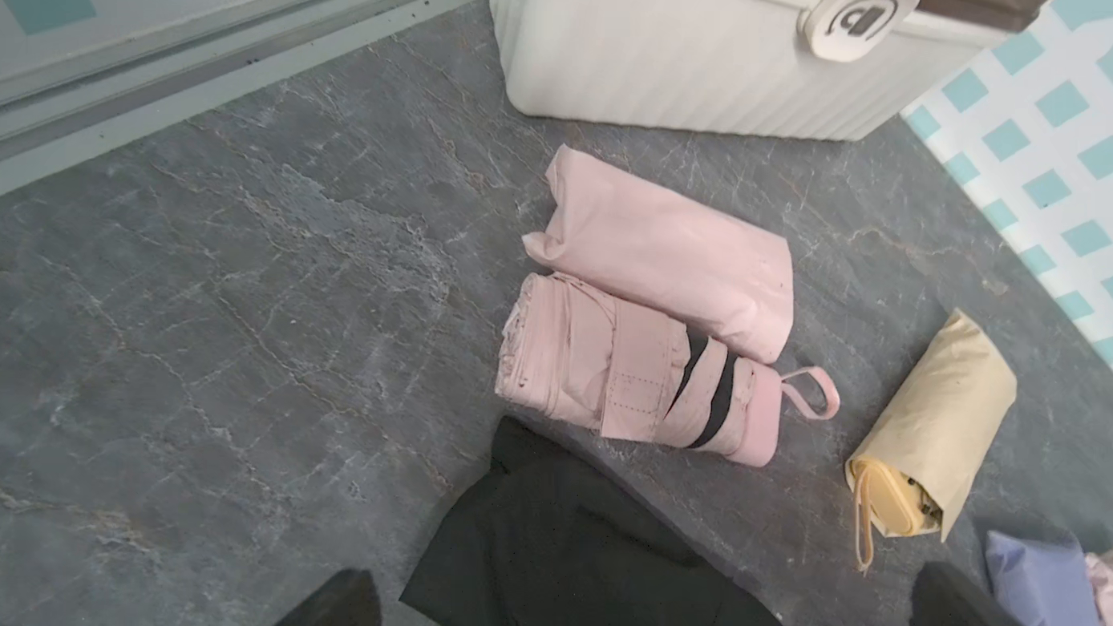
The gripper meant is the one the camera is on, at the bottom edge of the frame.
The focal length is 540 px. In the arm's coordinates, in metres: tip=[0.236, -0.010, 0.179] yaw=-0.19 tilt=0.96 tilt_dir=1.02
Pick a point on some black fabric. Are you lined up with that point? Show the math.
Black fabric: pixel (552, 571)
Spot straight below the gripper: (471, 572)
Gap right in the picture ~ 0.036 m
Gap up in the picture ~ 0.000 m
Picture right, in the arm's axes = (cos(yaw), sin(yaw)) = (cos(-0.19), sin(-0.19)) = (0.982, -0.189)
Picture up, in the arm's axes = (-sin(yaw), cos(yaw)) = (0.189, 0.982)
Move = gap right * picture right + gap up * picture up = 0.036 * (0.982, -0.189) + 0.000 * (0.189, 0.982) = (0.035, -0.007) m
Target = tip + move = (0.236, -0.010) + (0.035, -0.007) = (0.271, -0.017) m
Length of the move = sqrt(0.035**2 + (-0.007)**2) = 0.036 m
Lined up (within 0.02 m)? 0.036 >= 0.02, so no
